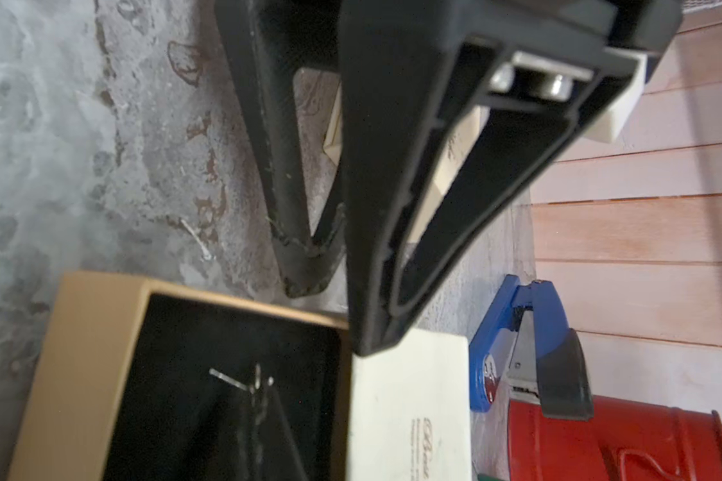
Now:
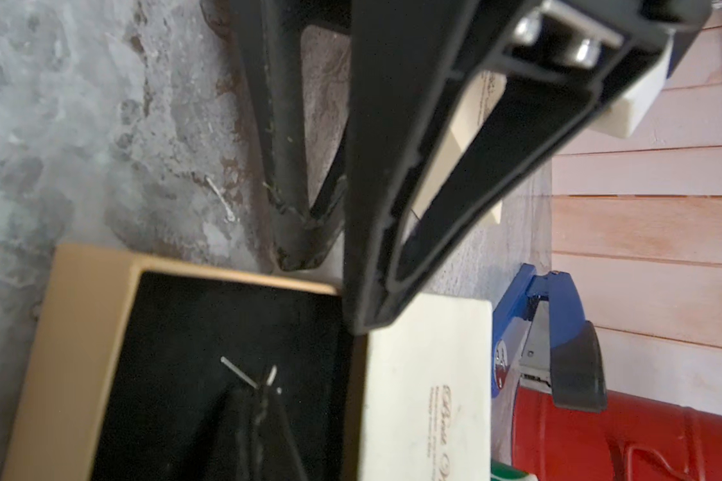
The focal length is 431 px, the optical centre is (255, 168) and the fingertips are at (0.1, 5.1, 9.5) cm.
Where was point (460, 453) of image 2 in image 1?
out of view
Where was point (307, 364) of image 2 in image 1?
[293, 394]
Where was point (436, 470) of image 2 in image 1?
out of view
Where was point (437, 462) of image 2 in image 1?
out of view
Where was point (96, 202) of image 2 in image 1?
[72, 254]
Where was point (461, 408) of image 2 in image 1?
[442, 442]
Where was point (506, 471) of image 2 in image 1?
out of view
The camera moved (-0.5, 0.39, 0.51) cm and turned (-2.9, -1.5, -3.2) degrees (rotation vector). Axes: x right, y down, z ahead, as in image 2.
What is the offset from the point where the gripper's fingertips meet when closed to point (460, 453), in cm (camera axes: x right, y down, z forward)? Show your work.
Match in image 1: out of view, so can't triangulate
Depth by eye ≈ 13.7 cm
Right of the camera ≈ 6.5 cm
Down from the camera ≈ 8.5 cm
Offset = (right, down, depth) − fingertips = (6.5, 8.5, 13.7) − (0.1, 5.1, 9.5) = (6.4, 3.4, 4.2) cm
Would closing now pinch that exact spot? no
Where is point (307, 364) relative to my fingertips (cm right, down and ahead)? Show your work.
Match in image 1: (293, 394)
Lens distortion: small, but non-square pixels can throw off triangulation
Depth by eye ≈ 11.0 cm
Right of the camera ≈ 1.3 cm
Down from the camera ≈ 4.7 cm
Offset = (right, down, depth) − fingertips = (1.3, 4.7, 11.0) − (0.1, 5.1, 9.5) = (1.2, -0.4, 1.5) cm
Would closing now pinch that exact spot? no
